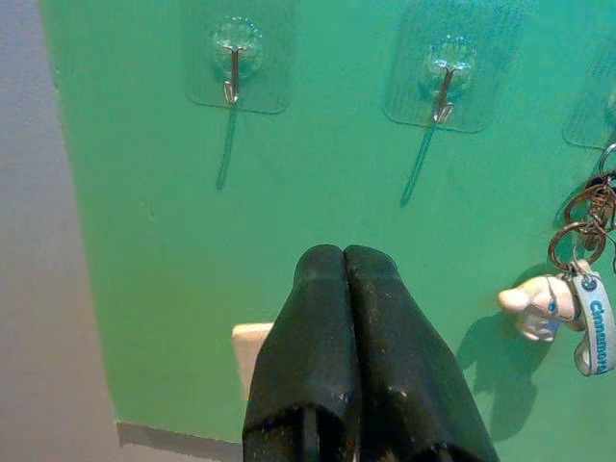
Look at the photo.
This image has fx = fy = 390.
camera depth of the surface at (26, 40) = 19 centimeters
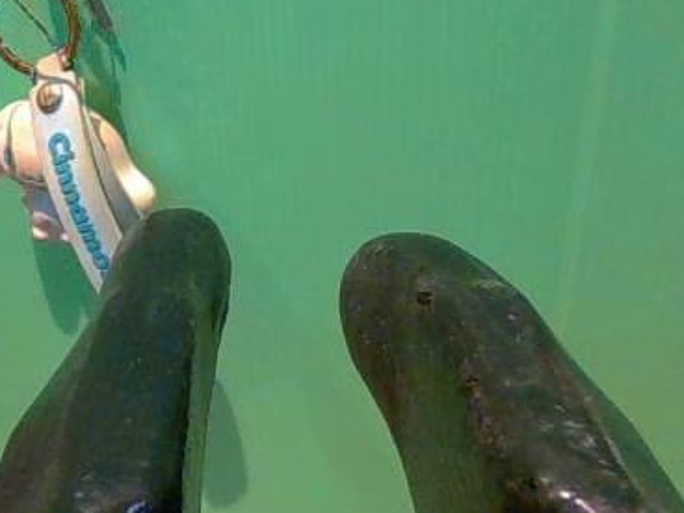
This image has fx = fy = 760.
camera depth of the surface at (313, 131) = 18 centimeters
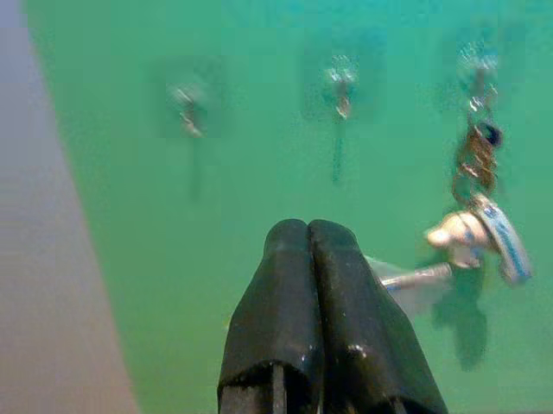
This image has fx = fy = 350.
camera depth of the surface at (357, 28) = 22 centimeters
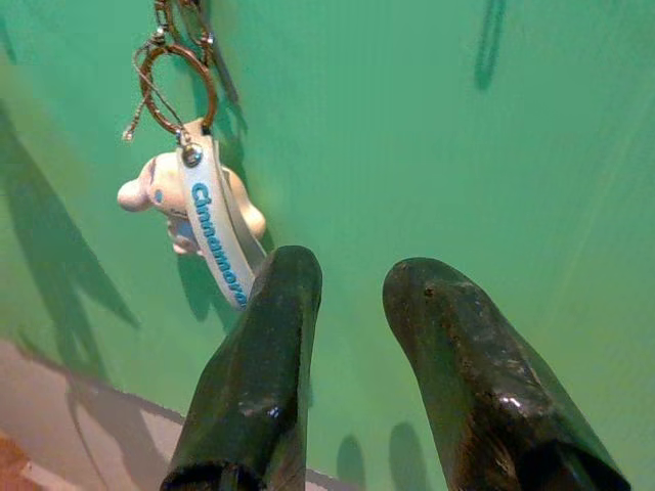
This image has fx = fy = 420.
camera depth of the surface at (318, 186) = 14 centimeters
